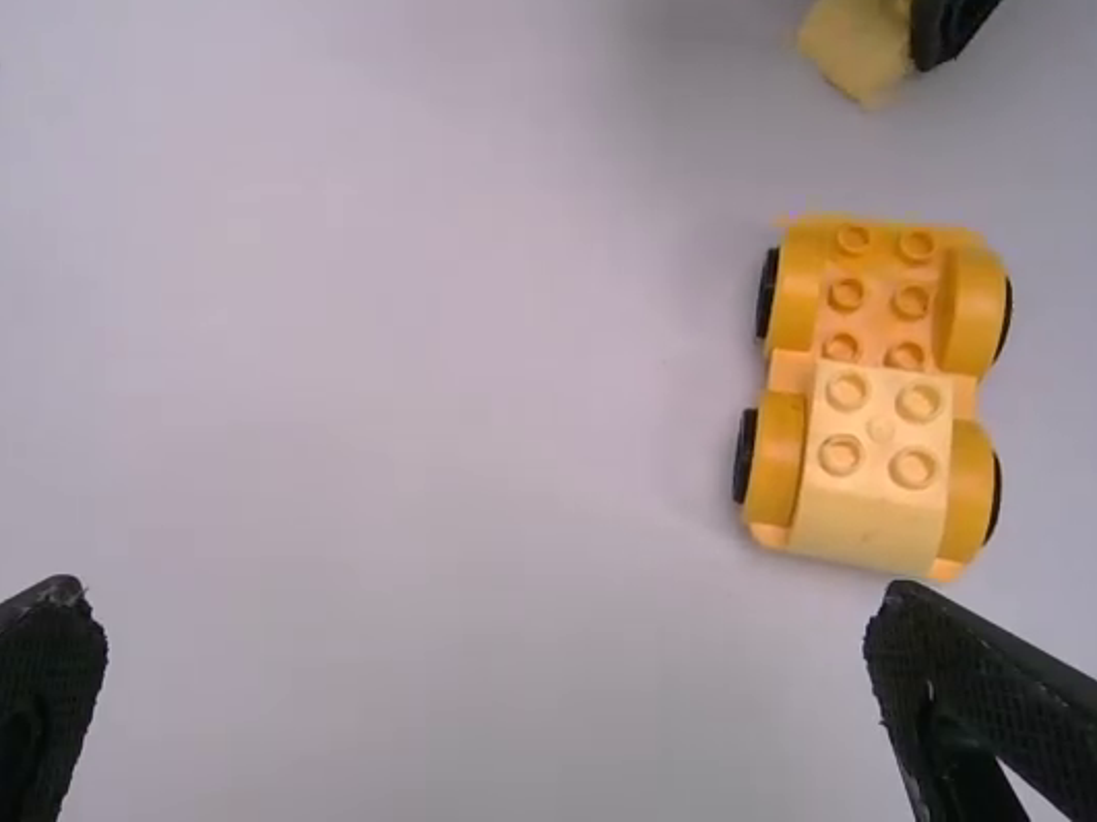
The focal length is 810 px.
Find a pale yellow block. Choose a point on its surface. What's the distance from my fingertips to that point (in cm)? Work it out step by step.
Where the fingertips would meet: pixel (480, 627), depth ≈ 9.5 cm
Pale yellow block: pixel (874, 492), depth ≈ 19.1 cm
Ahead = object depth − fingertip depth = 19.1 − 9.5 = 9.6 cm
Right of the fingertips ≈ 9.4 cm
Down from the fingertips ≈ 0.3 cm
Total distance = √(ahead² + right² + down²) = √(9.6² + 9.4² + 0.3²) = 13.4 cm
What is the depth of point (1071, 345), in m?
0.223
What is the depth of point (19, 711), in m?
0.080
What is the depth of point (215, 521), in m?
0.271
